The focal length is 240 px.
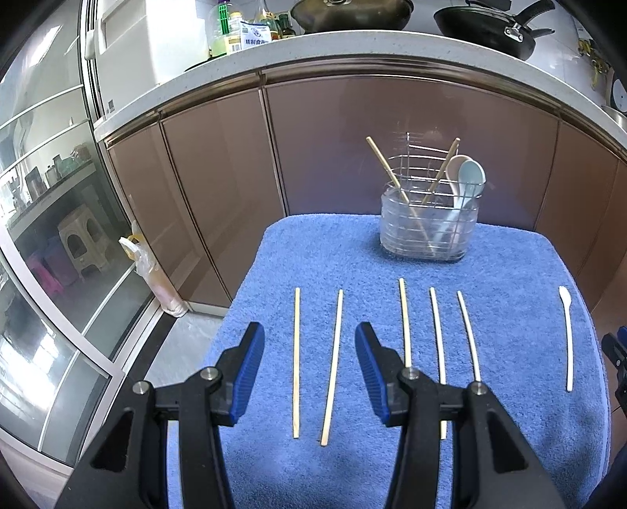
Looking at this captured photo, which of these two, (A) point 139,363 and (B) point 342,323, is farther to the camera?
(A) point 139,363

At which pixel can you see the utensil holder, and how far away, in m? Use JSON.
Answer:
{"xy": [429, 223], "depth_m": 0.294}

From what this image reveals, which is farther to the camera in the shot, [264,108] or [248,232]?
[248,232]

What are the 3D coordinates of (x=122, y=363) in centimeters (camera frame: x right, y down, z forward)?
(-80.9, 43.1, 73.6)

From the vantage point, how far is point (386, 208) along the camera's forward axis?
1.024 feet

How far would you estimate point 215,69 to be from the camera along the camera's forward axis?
30.1 centimetres

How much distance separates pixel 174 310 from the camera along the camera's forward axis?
2.989ft

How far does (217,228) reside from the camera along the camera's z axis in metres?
0.573

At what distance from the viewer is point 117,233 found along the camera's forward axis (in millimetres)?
763

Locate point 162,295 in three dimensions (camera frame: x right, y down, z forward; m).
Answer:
(-0.607, 0.130, 0.851)

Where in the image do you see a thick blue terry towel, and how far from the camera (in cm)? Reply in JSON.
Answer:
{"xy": [510, 282], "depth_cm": 27.4}

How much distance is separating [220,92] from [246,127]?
9.0cm

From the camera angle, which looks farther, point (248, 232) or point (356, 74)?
point (248, 232)

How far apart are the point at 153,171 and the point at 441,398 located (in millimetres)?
677

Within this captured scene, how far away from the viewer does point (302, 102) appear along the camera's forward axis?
33.8 cm

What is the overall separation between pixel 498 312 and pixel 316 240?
1.023 feet

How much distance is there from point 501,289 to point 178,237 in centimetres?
76.5

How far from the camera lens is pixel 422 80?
26.4 centimetres

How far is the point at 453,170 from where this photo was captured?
276 mm
